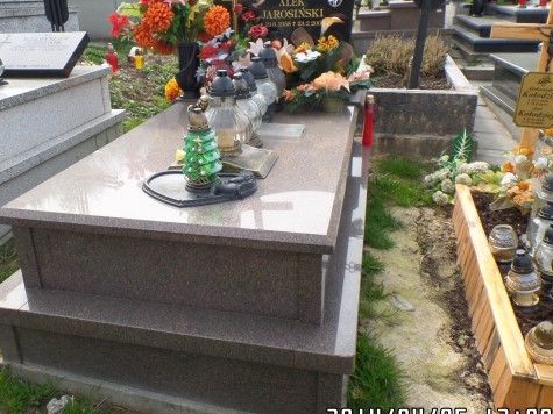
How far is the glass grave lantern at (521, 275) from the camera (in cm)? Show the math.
Opposite edges: (513, 257), (536, 305)
Real size ≈ 18.2 cm
Apparent size = √((536 − 513)² + (305 − 257)²) = 53 px
Focal length ≈ 500 px
Depth = focal length × real size ÷ apparent size = 500 × 18.2 ÷ 53 = 171.7 cm
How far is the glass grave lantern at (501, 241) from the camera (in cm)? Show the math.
Opposite edges: (503, 224), (503, 263)
Real size ≈ 15.1 cm
Apparent size = 263 − 224 = 39 px
Depth = focal length × real size ÷ apparent size = 500 × 15.1 ÷ 39 = 193.6 cm
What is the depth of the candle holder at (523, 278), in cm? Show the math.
Opposite edges: (514, 255), (537, 304)
Real size ≈ 18.4 cm
Apparent size = √((537 − 514)² + (304 − 255)²) = 54 px
Depth = focal length × real size ÷ apparent size = 500 × 18.4 ÷ 54 = 170.4 cm
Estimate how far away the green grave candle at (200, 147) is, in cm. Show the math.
Opposite edges: (199, 103), (199, 192)
Real size ≈ 30.8 cm
Apparent size = 192 − 103 = 89 px
Depth = focal length × real size ÷ apparent size = 500 × 30.8 ÷ 89 = 173.0 cm
